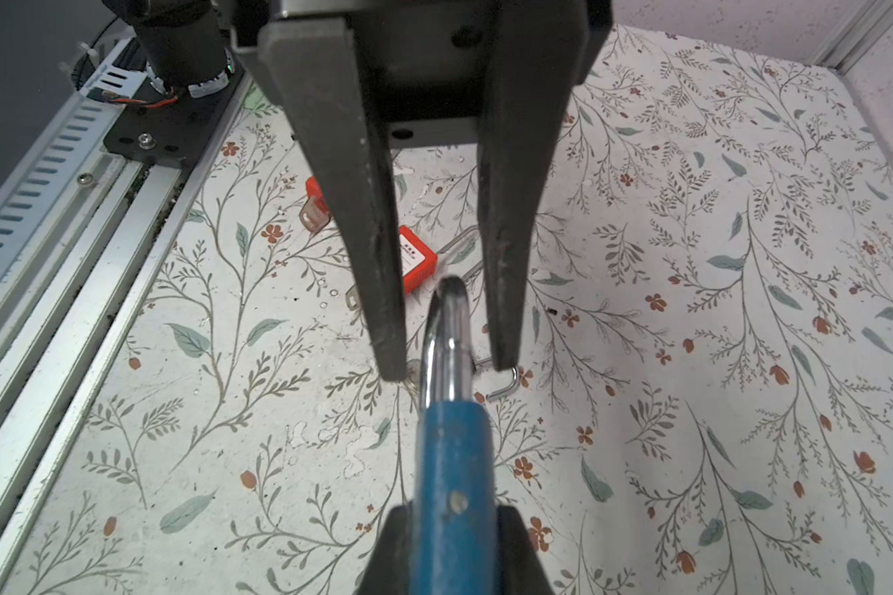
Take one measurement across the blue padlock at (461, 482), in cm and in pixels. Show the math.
Real size: about 1.3 cm
Endpoints: (416, 482), (493, 482)
Size in the image = 493 - 416 = 77 px
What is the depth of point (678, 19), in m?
0.65
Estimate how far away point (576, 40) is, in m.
0.10
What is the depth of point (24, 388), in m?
0.28
